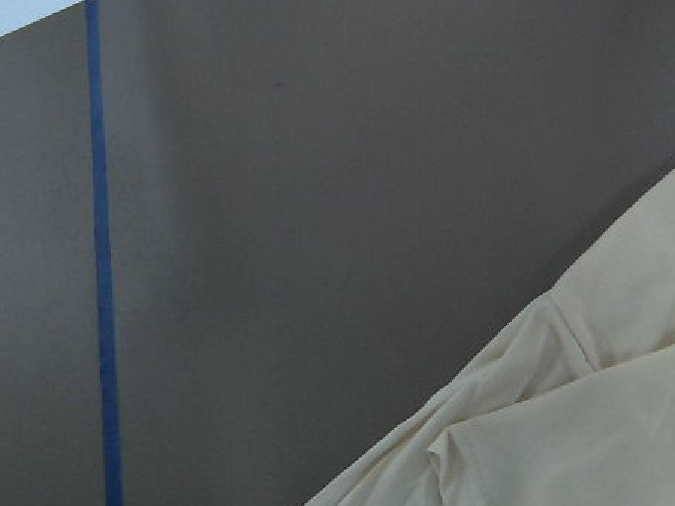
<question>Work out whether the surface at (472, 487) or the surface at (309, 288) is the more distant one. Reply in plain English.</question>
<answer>It's the surface at (309, 288).</answer>
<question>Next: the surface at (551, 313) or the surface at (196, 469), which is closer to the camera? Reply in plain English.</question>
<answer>The surface at (551, 313), it seems.</answer>
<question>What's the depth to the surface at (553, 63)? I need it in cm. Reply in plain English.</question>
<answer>The depth is 32.6 centimeters.</answer>
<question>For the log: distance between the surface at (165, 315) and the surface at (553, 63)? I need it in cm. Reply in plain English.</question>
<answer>It's about 23.6 centimeters.</answer>
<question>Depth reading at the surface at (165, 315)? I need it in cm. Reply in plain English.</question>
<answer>37.2 centimeters from the camera.</answer>
